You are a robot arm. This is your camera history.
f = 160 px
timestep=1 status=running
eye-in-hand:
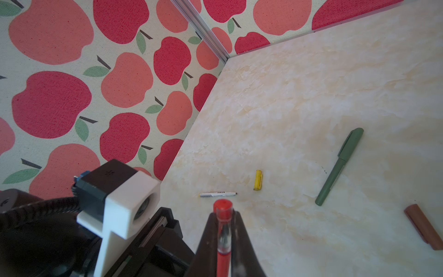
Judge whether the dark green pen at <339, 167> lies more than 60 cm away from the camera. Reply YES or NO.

NO.

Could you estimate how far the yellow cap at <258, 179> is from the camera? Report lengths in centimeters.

33.9 cm.

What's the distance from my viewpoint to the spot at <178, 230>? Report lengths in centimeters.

16.6 cm.

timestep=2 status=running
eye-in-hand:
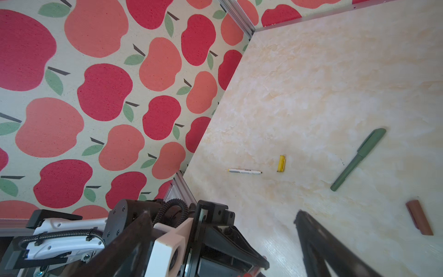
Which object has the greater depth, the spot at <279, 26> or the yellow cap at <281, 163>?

The spot at <279, 26>.

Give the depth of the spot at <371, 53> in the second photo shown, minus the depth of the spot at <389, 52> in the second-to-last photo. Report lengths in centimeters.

5.3 cm.

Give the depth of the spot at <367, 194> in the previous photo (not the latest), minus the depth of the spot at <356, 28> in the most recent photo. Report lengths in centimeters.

-16.1 cm.

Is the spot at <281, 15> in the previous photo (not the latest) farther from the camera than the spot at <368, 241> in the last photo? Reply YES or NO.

YES.

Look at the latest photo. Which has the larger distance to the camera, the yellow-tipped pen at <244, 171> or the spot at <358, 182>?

The yellow-tipped pen at <244, 171>.

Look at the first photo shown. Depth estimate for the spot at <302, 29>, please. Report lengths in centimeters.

49.5 cm.

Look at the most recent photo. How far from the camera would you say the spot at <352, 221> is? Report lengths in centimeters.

27.6 cm.

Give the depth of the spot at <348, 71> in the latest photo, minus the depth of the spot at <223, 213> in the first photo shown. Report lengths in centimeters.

28.2 cm.

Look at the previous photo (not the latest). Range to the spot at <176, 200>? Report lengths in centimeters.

50.5 cm.

